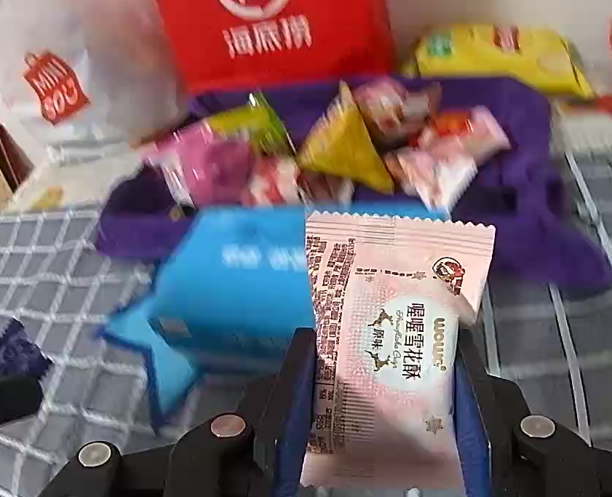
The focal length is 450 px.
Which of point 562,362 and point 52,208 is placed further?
point 52,208

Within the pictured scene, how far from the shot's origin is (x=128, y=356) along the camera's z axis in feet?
0.95

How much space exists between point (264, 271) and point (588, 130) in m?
0.31

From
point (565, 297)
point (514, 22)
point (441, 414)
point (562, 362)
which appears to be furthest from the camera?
point (514, 22)

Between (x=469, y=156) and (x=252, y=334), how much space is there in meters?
0.19

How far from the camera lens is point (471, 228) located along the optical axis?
117 millimetres

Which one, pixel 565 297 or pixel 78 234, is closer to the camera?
pixel 565 297

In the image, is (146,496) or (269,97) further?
(269,97)

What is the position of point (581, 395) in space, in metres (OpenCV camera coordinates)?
(0.136, 0.077, 0.187)

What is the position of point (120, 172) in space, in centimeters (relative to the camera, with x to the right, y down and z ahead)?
(-21.6, -8.3, 48.1)

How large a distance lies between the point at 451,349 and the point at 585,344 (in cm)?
15.6

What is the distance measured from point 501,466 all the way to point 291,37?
1.398 ft

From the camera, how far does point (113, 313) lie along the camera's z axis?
0.32 m

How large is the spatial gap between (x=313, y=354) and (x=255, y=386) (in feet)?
0.06

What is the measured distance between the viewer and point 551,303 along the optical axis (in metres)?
0.23

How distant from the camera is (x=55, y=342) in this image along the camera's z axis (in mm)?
315

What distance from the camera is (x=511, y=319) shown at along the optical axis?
0.23m

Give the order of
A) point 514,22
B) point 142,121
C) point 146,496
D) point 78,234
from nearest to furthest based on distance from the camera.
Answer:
1. point 146,496
2. point 78,234
3. point 514,22
4. point 142,121

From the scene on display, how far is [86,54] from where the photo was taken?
1.382ft

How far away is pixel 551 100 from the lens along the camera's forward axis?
1.242ft

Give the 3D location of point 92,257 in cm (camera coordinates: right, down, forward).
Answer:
(-19.4, 1.0, 37.3)

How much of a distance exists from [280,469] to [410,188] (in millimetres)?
261

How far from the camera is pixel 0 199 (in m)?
0.82
